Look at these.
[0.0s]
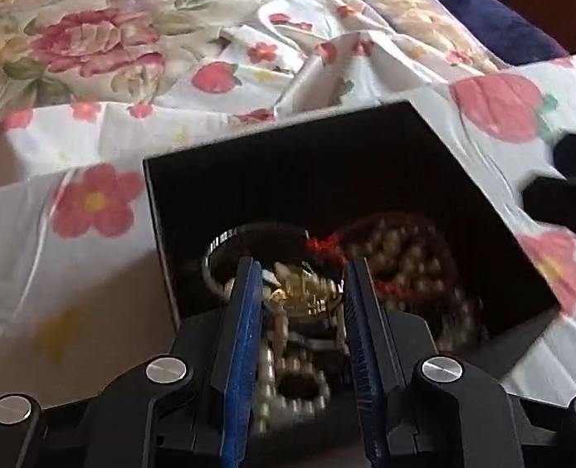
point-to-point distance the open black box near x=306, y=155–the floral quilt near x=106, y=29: 847 mm
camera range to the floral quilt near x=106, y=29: 904 mm
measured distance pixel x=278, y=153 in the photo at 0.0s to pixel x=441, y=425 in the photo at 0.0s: 170 mm
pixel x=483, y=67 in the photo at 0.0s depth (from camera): 824 mm
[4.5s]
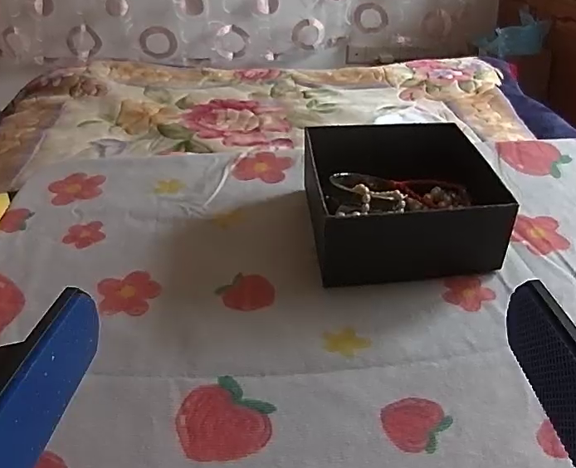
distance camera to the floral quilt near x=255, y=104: 1265 mm
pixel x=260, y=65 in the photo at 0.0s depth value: 797 mm
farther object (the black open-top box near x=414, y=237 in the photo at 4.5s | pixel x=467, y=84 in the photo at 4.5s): pixel x=467, y=84 in the photo at 4.5s
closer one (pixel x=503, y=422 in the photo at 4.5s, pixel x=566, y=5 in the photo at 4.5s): pixel x=503, y=422 in the photo at 4.5s
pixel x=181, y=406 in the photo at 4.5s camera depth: 255 mm
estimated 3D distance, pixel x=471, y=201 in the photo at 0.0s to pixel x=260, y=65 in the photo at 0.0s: 662 mm
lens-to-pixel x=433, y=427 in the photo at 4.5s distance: 241 mm
